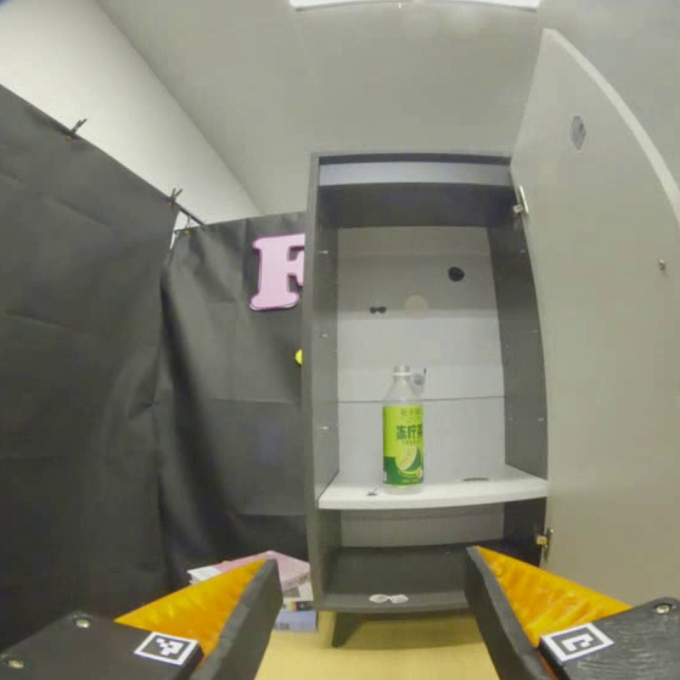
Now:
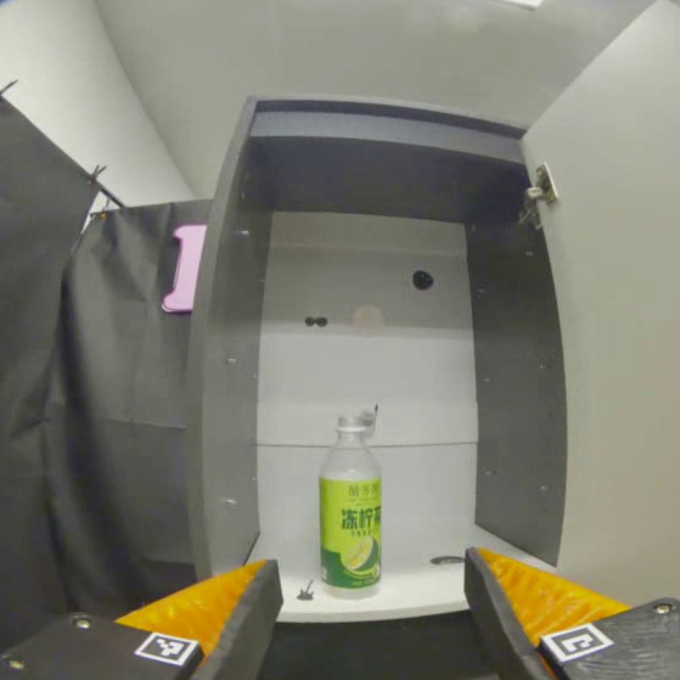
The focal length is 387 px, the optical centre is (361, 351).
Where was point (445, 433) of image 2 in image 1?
[479, 389]
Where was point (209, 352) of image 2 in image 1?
[313, 329]
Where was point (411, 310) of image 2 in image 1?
[449, 297]
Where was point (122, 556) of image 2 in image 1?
[218, 513]
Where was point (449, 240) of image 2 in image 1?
[475, 241]
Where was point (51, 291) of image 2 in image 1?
[152, 298]
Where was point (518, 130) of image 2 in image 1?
[506, 159]
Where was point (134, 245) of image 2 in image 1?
[219, 256]
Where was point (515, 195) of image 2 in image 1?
[508, 209]
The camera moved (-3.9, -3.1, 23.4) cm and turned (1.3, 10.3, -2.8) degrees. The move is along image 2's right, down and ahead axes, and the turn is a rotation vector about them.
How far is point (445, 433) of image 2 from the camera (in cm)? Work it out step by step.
In image 1: (479, 389)
Lens distortion: too large to triangulate
Estimated depth ≈ 61.8 cm
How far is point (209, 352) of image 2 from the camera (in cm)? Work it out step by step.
In image 1: (313, 329)
Lens distortion: too large to triangulate
Estimated depth ≈ 32.7 cm
